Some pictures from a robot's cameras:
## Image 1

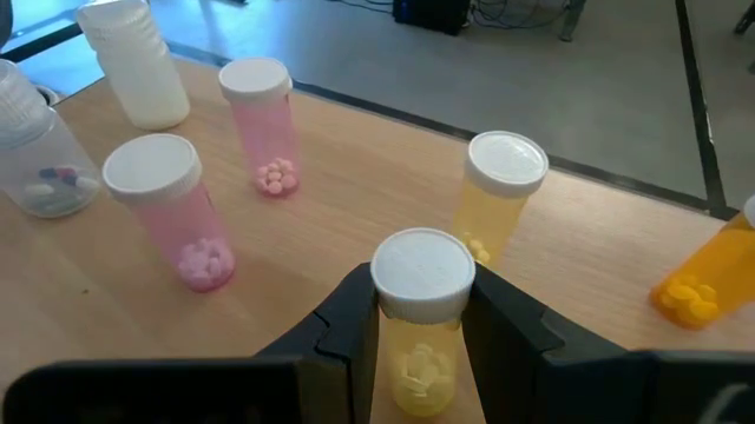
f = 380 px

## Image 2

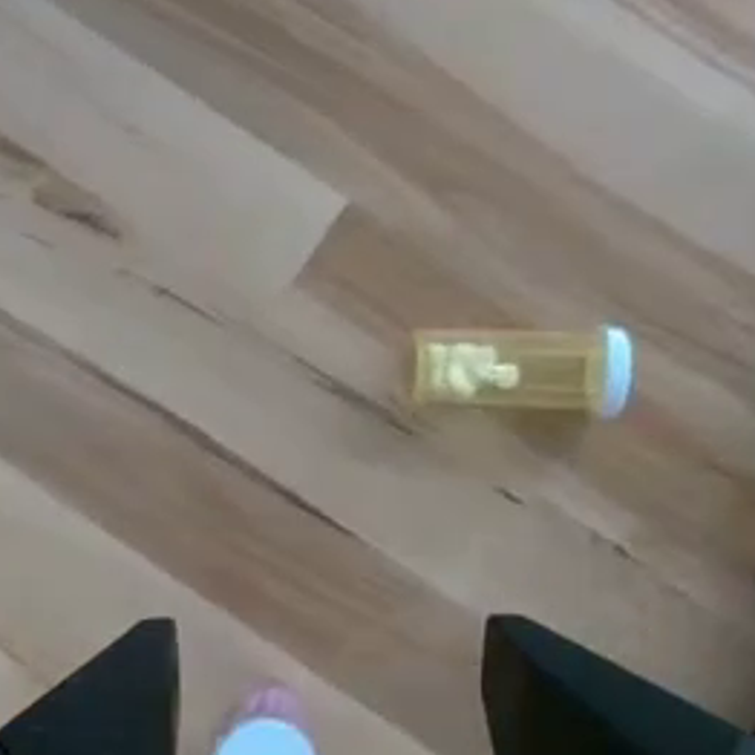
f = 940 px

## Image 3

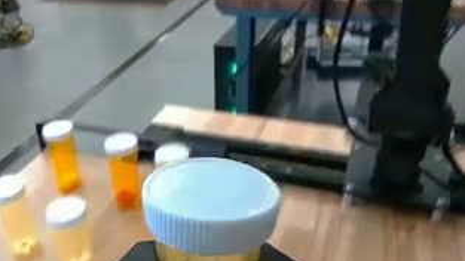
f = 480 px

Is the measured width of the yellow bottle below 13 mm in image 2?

no

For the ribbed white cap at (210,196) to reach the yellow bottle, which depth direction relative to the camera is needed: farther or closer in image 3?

farther

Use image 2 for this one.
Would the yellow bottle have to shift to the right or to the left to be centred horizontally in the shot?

left

